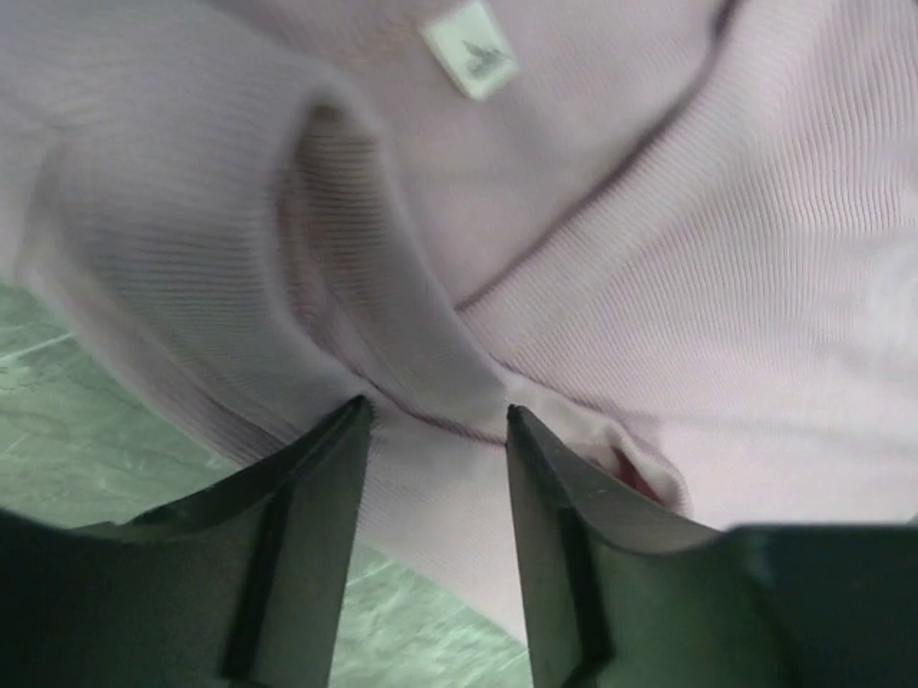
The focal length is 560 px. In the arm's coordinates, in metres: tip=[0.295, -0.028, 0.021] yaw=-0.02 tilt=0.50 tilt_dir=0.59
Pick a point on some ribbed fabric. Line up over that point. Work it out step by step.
Ribbed fabric: pixel (651, 247)
Spot straight below the gripper: (430, 407)
Offset right in the image ≈ 0.064 m
Offset up in the image ≈ 0.035 m
Image right, in the arm's axes = (cos(yaw), sin(yaw)) = (cos(-0.02), sin(-0.02)) = (1.000, -0.020)
Image up, in the arm's axes = (-sin(yaw), cos(yaw)) = (0.020, 1.000)
Move = offset right · image right + offset up · image up = 0.064 · (1.000, -0.020) + 0.035 · (0.020, 1.000) = (0.065, 0.034) m
Goal = tip + move = (0.295, -0.028) + (0.065, 0.034) = (0.360, 0.006) m
Distance to move = √(0.065² + 0.034²) = 0.073 m
Already lined up (within 0.02 m)? 0.073 ≥ 0.02, so no
